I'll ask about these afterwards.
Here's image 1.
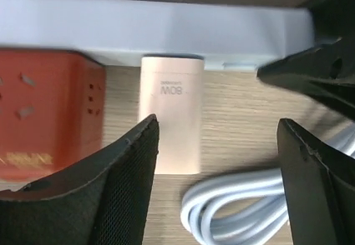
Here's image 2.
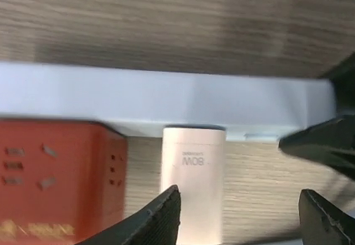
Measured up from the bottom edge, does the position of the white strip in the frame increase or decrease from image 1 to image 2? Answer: Decrease
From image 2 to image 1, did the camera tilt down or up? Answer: Down
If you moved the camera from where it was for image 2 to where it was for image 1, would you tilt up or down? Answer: Down
